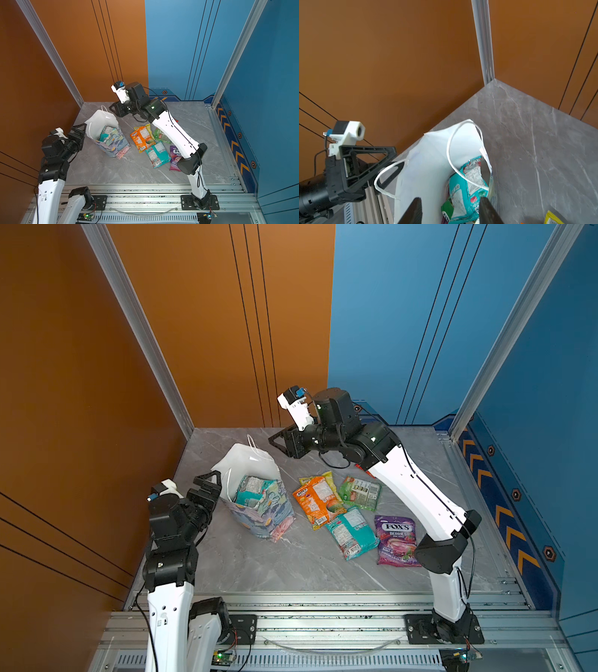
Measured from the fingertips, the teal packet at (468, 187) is 311mm away.
